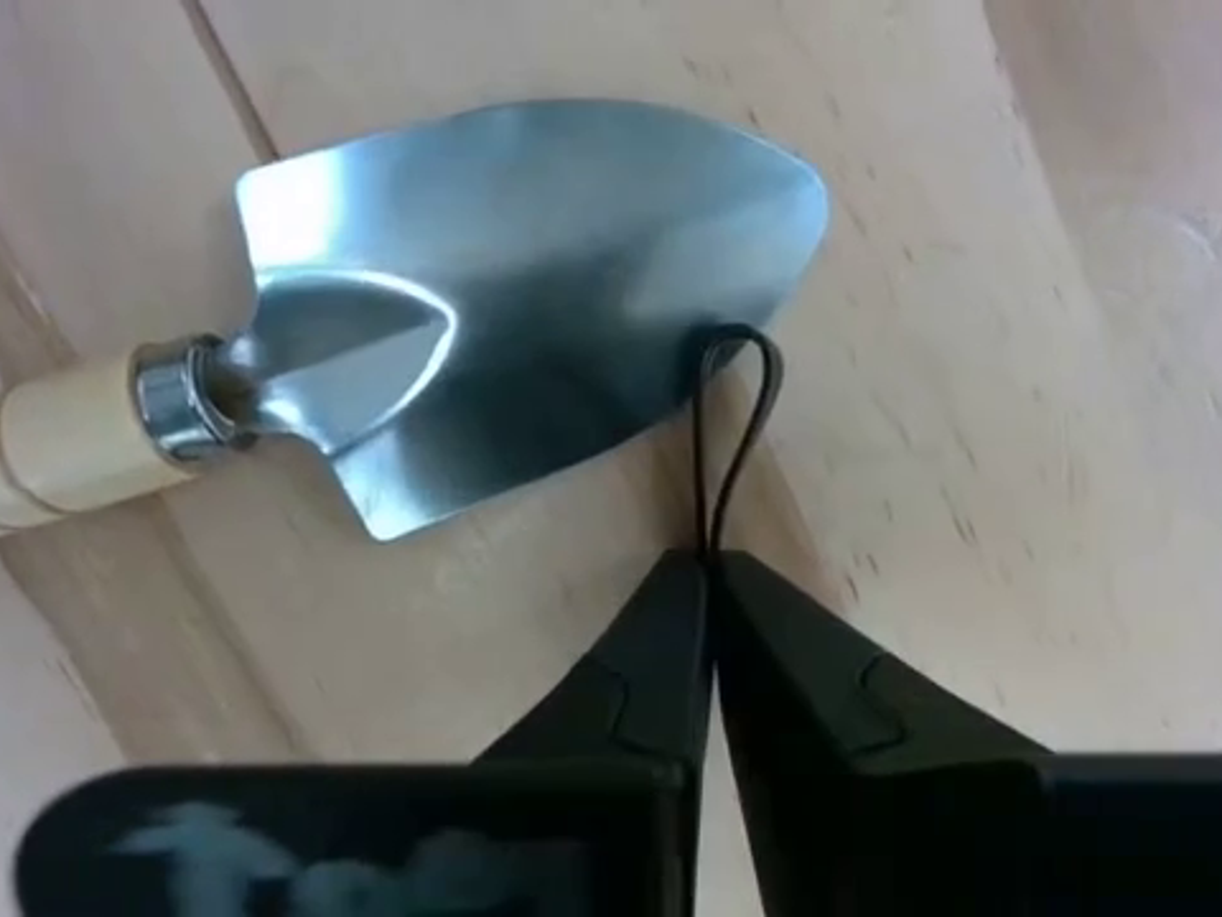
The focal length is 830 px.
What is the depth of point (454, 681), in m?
0.110
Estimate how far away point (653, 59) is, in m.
0.096
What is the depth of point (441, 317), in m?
0.097
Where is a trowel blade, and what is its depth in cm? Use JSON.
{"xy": [500, 250], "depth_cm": 9.6}
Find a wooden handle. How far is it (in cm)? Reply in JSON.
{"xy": [29, 457], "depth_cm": 9.2}
